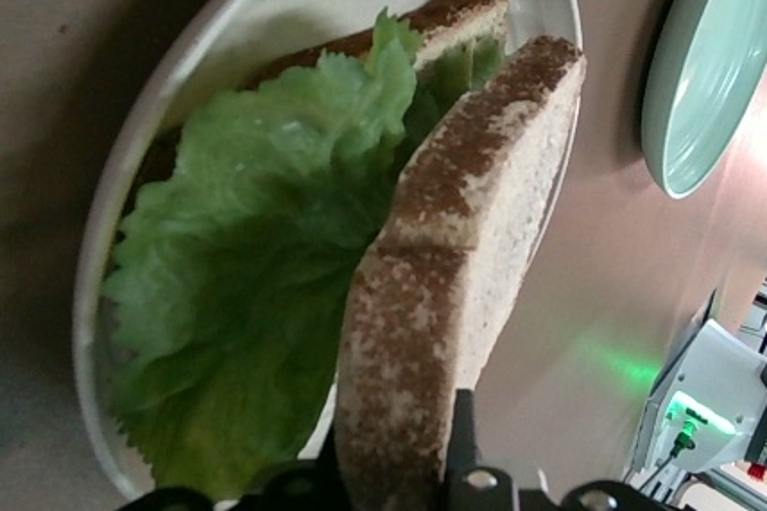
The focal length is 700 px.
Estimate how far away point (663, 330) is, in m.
0.736
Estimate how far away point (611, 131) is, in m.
0.395
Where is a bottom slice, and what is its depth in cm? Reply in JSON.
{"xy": [457, 13], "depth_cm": 20.8}
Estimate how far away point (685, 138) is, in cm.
48.9
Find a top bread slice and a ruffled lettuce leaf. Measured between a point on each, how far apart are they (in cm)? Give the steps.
Top bread slice: pixel (447, 251), depth ≈ 11.8 cm
Ruffled lettuce leaf: pixel (258, 251), depth ≈ 14.7 cm
Difference in the image plane ≈ 4.0 cm
Depth difference = 14.7 - 11.8 = 2.9 cm
Total distance = sqrt(difference in the image plane^2 + depth difference^2) = sqrt(4.0^2 + 2.9^2) = 4.9 cm
